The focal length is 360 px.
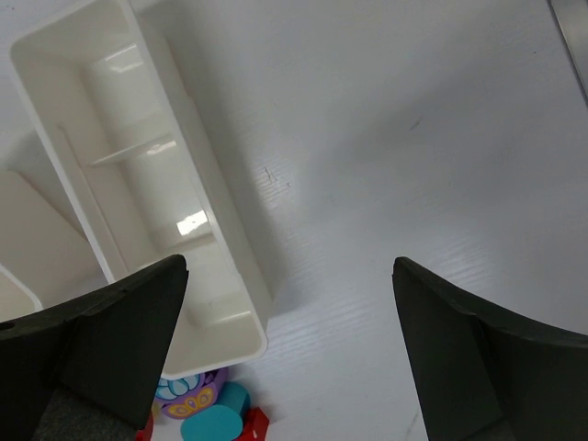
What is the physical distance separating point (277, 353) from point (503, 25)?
0.320 m

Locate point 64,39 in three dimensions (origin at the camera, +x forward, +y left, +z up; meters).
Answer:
(0.249, 0.166, 0.125)

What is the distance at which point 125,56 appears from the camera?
28.4 cm

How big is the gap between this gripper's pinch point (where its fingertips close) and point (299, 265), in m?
0.163

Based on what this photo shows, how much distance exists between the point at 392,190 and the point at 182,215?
0.177 meters

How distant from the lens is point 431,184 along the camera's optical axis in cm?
28.3

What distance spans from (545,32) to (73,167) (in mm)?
350

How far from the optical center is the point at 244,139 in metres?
0.291

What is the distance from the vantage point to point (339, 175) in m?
0.289

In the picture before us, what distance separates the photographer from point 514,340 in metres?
0.065

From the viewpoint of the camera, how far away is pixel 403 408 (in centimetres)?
33.1

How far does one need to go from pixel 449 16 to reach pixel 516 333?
0.257 metres

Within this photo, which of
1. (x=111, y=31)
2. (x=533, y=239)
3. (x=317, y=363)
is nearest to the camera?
(x=111, y=31)

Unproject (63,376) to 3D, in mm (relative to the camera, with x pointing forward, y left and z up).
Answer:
(74, 50, -33)

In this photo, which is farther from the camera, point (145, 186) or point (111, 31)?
point (145, 186)

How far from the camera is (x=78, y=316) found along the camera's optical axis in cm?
8.3

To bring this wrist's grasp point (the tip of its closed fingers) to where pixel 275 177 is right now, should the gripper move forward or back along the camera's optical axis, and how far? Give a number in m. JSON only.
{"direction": "forward", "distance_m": 0.147}

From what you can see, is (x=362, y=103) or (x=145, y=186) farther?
(x=145, y=186)

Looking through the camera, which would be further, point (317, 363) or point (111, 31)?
point (317, 363)

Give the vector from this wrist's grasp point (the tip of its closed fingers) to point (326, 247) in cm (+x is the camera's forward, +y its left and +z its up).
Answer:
(15.5, -2.6, -0.6)

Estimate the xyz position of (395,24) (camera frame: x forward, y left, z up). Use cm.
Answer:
(26.1, -6.8, 14.1)

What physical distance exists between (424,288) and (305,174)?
0.194 m

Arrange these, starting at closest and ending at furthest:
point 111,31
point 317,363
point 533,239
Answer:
point 111,31
point 533,239
point 317,363

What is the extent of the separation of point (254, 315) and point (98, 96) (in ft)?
0.716

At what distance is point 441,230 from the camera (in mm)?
290

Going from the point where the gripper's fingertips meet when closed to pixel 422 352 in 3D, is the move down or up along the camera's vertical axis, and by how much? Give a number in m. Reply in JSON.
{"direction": "down", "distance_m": 0.023}

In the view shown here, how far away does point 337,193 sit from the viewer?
293 millimetres
